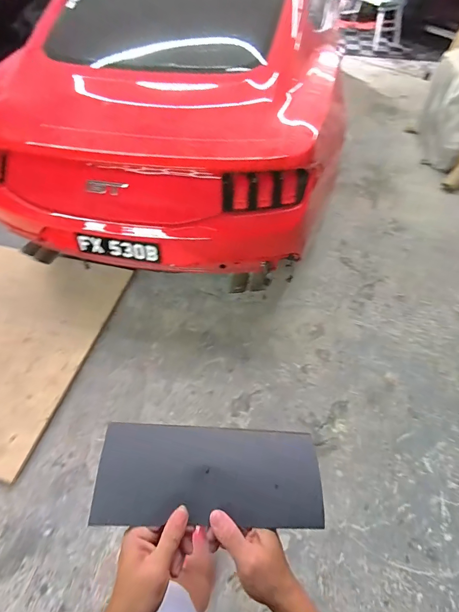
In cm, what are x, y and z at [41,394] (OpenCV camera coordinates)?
(-91.2, 42.8, 156.4)

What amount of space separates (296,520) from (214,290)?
1.617 m

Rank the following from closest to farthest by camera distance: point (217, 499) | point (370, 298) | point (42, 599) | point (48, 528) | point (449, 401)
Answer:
point (217, 499)
point (42, 599)
point (48, 528)
point (449, 401)
point (370, 298)

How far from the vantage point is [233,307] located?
192.4cm

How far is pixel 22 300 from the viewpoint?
1.970 meters

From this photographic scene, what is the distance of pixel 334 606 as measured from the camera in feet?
3.776

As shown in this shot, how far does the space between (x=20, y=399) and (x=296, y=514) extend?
1597mm

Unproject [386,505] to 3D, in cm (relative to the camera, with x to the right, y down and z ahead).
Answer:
(64.5, 81.8, 132.0)

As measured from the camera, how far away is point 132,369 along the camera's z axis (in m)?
1.691

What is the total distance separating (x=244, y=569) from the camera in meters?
0.354

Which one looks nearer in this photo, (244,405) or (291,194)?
(291,194)

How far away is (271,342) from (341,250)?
2.856 feet

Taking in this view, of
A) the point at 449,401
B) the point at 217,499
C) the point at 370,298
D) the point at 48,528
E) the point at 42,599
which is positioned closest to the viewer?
the point at 217,499

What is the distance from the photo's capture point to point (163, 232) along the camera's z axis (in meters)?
1.426

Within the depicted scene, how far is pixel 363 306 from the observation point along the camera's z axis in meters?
1.972

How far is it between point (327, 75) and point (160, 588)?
1.864 metres

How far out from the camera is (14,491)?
135.2cm

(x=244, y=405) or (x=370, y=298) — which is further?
(x=370, y=298)

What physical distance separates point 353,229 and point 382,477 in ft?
5.408

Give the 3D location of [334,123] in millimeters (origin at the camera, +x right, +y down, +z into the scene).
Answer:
(600, -1042, 1835)

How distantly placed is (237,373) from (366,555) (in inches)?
34.49

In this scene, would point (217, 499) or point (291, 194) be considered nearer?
point (217, 499)

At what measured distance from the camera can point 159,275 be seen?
1.974m
